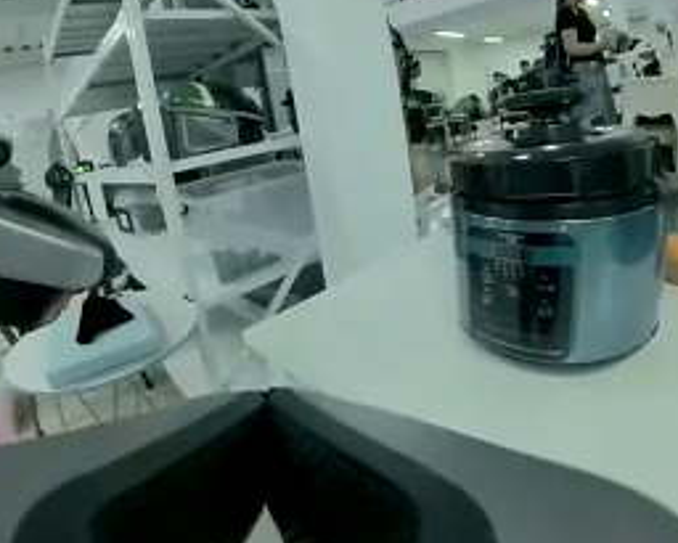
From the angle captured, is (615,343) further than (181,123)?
No

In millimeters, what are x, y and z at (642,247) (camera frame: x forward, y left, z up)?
(361, -302, 14)

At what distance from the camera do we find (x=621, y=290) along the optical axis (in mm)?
368

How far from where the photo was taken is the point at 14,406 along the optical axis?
1.37 meters

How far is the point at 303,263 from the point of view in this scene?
4.550 ft

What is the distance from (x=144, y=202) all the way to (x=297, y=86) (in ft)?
3.96

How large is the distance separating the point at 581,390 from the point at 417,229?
0.97 metres

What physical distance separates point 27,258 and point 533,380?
1.581ft

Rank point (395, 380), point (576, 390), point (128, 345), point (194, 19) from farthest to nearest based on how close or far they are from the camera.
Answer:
point (194, 19) > point (128, 345) > point (395, 380) > point (576, 390)

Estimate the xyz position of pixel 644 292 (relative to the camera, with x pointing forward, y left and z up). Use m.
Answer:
(0.380, -0.318, -0.032)

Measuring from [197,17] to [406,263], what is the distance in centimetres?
89.9

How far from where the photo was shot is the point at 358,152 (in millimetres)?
1138

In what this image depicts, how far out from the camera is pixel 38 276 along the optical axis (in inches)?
6.53

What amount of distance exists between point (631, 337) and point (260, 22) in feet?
4.07

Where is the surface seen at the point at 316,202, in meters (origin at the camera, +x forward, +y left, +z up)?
(1.260, 0.069, 0.218)

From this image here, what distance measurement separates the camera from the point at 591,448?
341mm

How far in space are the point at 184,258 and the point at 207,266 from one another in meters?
0.21

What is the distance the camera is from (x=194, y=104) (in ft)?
3.42

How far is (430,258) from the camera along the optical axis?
82.6 centimetres

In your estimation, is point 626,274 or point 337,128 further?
point 337,128

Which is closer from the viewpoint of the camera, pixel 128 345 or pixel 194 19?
pixel 128 345

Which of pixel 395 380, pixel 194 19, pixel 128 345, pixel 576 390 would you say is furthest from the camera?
pixel 194 19

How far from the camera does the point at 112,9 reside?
154.8 centimetres
